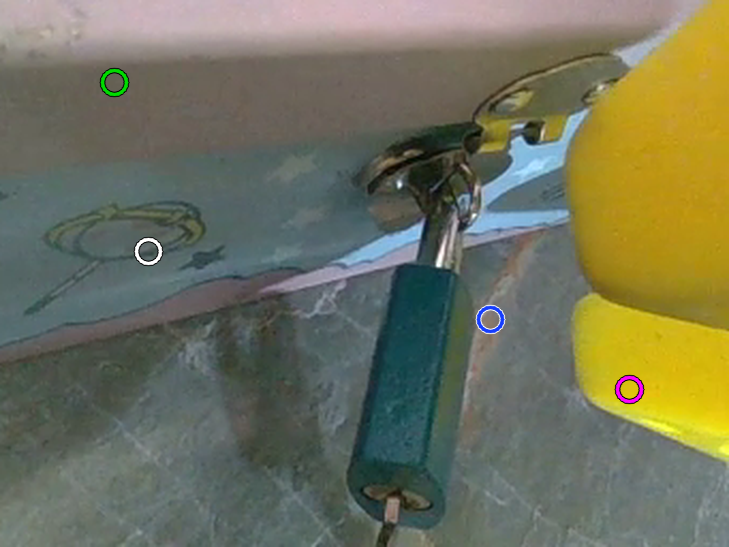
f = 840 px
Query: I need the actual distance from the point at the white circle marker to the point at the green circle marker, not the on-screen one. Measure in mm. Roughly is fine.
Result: About 39 millimetres.
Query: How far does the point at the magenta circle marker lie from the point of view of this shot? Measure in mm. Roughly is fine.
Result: About 117 millimetres.
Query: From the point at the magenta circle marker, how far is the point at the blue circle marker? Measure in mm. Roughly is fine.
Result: About 48 millimetres.
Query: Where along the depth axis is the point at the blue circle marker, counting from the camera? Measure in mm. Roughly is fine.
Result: About 163 millimetres.
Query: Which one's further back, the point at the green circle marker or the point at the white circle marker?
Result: The point at the white circle marker.
